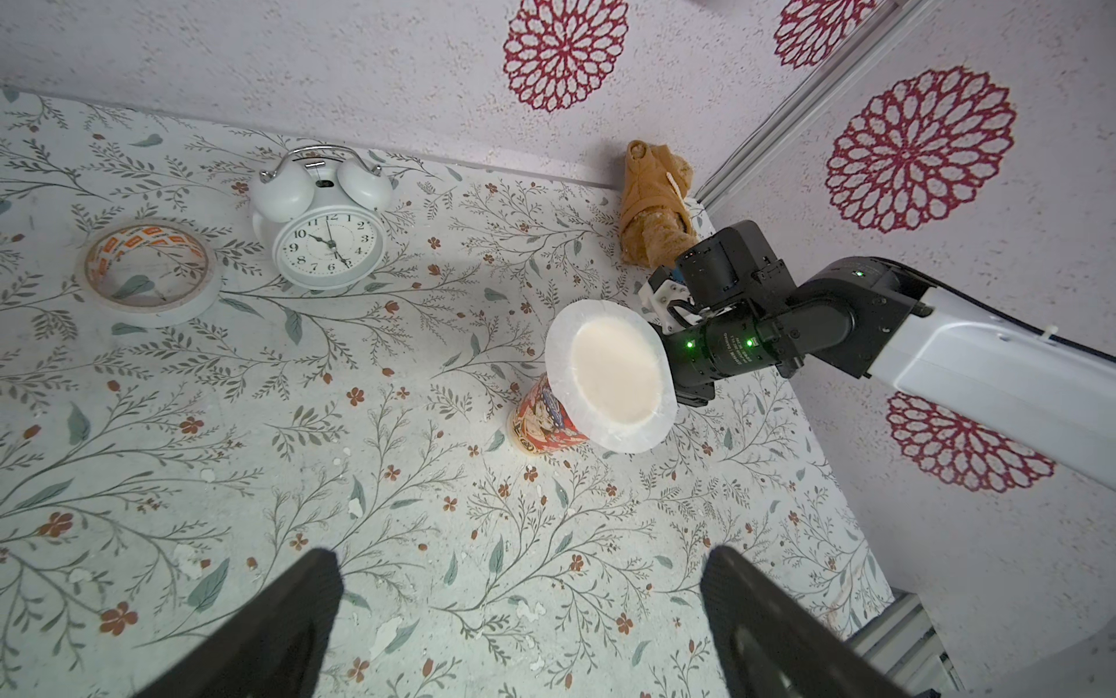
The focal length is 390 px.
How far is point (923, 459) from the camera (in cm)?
57.4
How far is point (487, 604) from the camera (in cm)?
35.4
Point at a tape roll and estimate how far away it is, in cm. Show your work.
Position in the image: (150, 272)
Edge pixels: (138, 222), (167, 325)
Apparent size = √((167 - 138)² + (325 - 222)²) = 107 px
Actual size ≈ 9.6 cm
Distance from the camera = focal length · actual size / apparent size = 390 · 9.6 / 107 = 35.0 cm
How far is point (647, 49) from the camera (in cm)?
54.8
